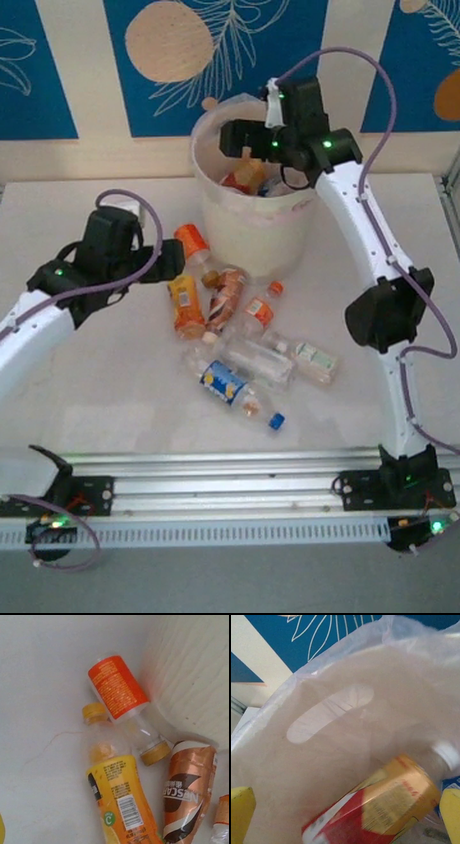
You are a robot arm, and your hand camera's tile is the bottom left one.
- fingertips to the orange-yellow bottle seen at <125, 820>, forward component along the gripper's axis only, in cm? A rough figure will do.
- About 12 cm
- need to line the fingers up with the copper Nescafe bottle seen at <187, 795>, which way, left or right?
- Right
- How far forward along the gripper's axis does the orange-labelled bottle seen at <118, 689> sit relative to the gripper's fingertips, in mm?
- About 237 mm
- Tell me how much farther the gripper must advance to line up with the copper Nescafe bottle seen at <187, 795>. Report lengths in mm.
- About 158 mm
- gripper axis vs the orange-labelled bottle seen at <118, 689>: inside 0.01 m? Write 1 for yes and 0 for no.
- 0
